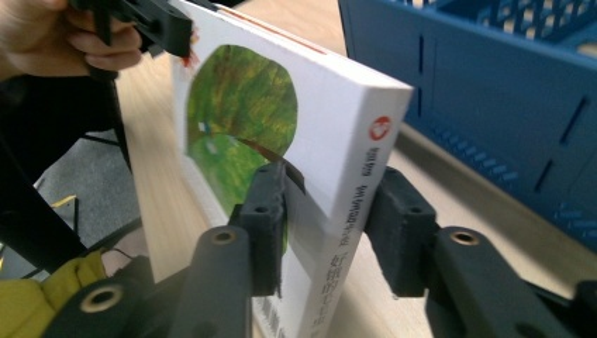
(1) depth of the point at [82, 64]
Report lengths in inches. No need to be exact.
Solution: 10
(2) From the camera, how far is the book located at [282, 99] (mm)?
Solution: 94
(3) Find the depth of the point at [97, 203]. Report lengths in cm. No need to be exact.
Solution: 150
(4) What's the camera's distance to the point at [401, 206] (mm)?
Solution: 72
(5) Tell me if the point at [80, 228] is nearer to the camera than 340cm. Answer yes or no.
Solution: Yes
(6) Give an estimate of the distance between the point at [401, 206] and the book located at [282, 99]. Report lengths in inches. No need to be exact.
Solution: 2
